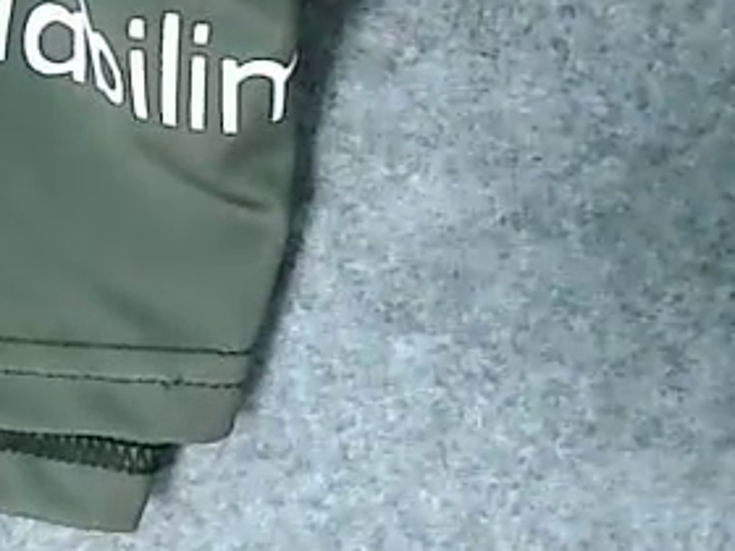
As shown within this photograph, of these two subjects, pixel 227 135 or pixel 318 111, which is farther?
pixel 318 111

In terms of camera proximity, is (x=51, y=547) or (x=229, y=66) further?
(x=51, y=547)

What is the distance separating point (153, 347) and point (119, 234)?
0.021 metres

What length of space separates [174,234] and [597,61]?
0.270 feet

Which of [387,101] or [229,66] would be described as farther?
[387,101]

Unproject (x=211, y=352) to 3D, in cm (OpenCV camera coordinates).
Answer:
(-2.9, 1.4, 21.8)

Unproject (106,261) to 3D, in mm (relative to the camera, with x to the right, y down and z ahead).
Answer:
(-47, -3, 213)

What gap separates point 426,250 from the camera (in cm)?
22.7

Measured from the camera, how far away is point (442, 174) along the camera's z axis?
0.741 feet

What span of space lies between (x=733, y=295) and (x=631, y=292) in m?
0.018

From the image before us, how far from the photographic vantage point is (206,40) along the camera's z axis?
0.199 metres

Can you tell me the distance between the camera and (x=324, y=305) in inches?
9.01

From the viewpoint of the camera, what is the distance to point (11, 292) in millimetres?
210

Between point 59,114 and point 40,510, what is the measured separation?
7.4cm

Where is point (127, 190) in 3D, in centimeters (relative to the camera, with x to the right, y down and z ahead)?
(-4.3, -1.5, 21.2)

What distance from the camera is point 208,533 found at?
0.765ft

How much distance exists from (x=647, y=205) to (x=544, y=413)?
1.66 inches

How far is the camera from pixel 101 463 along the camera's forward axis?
220mm

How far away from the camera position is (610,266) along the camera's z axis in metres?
0.223

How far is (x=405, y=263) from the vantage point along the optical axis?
0.227 metres

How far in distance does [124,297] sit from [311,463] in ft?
0.162
